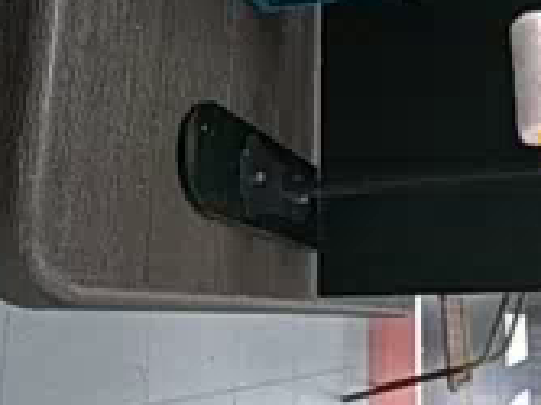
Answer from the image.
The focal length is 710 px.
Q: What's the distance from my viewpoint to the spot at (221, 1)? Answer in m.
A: 0.540 metres.
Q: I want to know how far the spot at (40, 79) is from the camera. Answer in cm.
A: 37.2 centimetres.
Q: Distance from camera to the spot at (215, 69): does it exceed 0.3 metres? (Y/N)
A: Y.
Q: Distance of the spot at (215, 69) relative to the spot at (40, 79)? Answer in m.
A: 0.175 metres.
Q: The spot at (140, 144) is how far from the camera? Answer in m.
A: 0.444 metres.
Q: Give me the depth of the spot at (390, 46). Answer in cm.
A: 66.4 centimetres.
